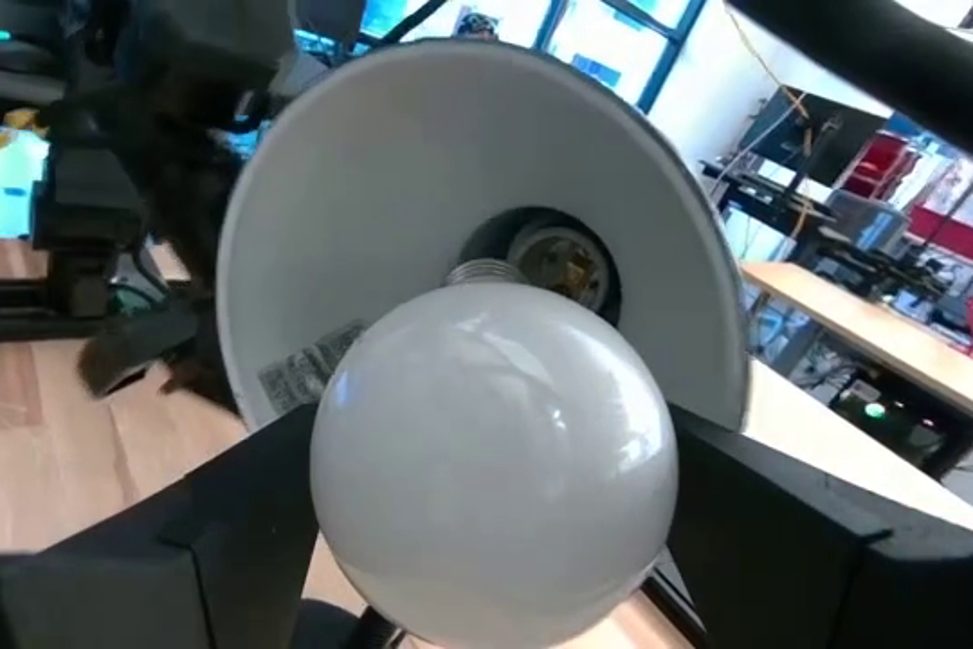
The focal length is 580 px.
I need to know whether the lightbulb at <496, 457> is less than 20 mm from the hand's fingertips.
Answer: No
